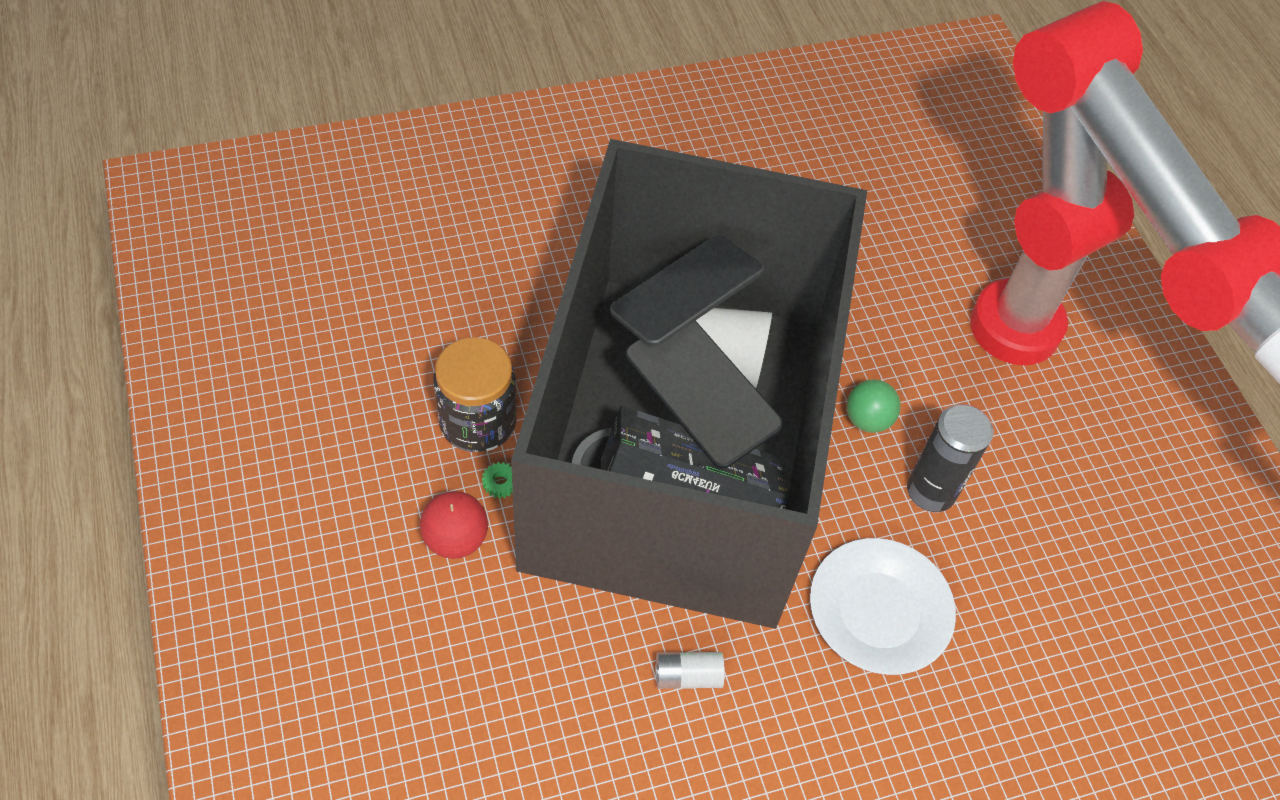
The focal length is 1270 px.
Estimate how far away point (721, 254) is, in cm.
127.5
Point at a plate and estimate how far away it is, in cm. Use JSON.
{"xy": [883, 606], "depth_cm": 124.9}
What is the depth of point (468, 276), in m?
1.439
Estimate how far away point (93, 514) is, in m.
2.217
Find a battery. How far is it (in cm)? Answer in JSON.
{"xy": [689, 670], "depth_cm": 117.2}
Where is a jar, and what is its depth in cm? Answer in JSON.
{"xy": [475, 394], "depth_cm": 123.3}
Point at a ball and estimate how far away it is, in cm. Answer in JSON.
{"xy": [873, 406], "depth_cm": 131.8}
